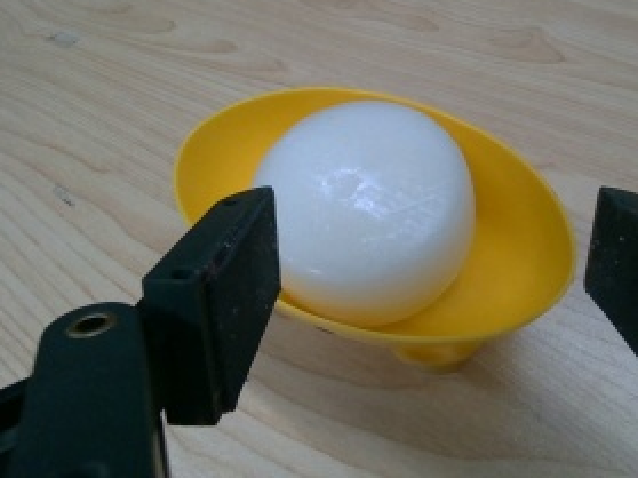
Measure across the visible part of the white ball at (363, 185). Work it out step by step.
Real size ≈ 6.6 cm
Endpoints: (341, 107), (401, 318)
Size in pixels = √((401 - 341)² + (318 - 107)²) = 219 px
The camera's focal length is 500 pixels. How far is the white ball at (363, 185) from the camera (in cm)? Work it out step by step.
Depth = focal length · real size / size in pixels = 500 · 6.6 / 219 = 15.1 cm
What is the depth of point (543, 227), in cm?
14.0
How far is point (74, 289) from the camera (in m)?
0.21
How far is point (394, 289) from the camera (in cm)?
13.1
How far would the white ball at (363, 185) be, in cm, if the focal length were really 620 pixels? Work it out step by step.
Depth = focal length · real size / size in pixels = 620 · 6.6 / 219 = 18.7 cm
